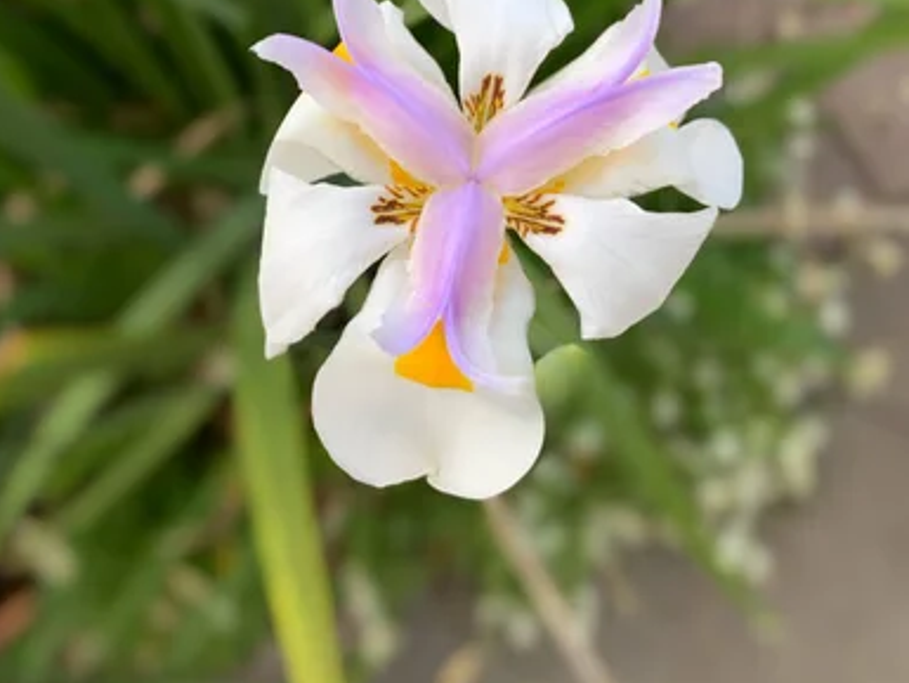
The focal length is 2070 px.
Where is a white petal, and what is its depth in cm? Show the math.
Position in the image: (428, 417)
Edge pixels: (312, 405), (537, 402)
Apparent size = sqrt((537 - 312)^2 + (405 - 402)^2) = 225 px
Real size: about 3.5 cm
Depth = focal length * real size / apparent size = 2070 * 3.5 / 225 = 32.2 cm
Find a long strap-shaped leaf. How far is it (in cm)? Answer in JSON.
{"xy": [291, 558], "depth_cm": 47.0}
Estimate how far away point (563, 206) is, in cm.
32.7
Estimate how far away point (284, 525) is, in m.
0.48
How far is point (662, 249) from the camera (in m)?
0.32
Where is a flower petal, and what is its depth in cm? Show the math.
Position in the image: (584, 126)
Edge pixels: (478, 166), (721, 76)
Apparent size = sqrt((721 - 478)^2 + (166 - 76)^2) = 259 px
Real size: about 4.0 cm
Depth = focal length * real size / apparent size = 2070 * 4.0 / 259 = 32.0 cm
